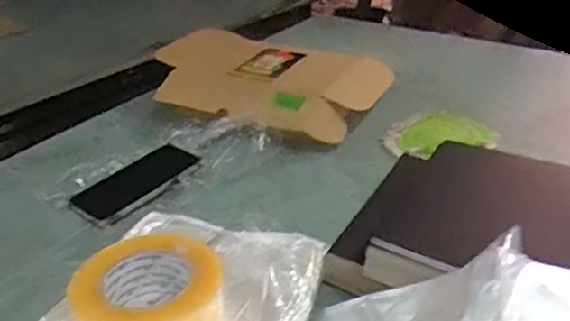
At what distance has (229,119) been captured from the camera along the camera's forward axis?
2.762ft

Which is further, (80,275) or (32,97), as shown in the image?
(32,97)

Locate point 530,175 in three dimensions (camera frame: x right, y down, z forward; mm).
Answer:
(287, 17, 672)

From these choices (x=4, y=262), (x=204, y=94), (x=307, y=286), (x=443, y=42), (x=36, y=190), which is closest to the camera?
(x=307, y=286)

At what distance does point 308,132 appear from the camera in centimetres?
81.7

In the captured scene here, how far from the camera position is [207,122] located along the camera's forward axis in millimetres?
843

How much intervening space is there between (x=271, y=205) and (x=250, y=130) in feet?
0.450

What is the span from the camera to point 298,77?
917 mm

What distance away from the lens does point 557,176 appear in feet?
2.195

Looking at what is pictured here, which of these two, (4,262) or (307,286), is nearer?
(307,286)

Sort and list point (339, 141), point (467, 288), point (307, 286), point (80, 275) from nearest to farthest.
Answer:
point (467, 288)
point (80, 275)
point (307, 286)
point (339, 141)

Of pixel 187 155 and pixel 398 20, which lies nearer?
pixel 187 155

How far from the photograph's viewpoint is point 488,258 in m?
0.444

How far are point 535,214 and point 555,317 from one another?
241 millimetres

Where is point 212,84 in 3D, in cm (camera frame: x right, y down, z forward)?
(-12.8, -13.4, 101.6)

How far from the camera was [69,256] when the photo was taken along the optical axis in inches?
26.04

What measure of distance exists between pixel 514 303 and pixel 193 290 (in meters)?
0.266

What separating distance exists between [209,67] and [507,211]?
57.5cm

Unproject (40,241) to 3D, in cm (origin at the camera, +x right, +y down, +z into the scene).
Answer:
(-28.3, 9.3, 66.5)

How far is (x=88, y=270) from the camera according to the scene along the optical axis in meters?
0.524

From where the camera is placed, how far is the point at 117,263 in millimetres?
539

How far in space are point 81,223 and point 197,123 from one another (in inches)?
9.03

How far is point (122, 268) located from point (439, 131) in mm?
552
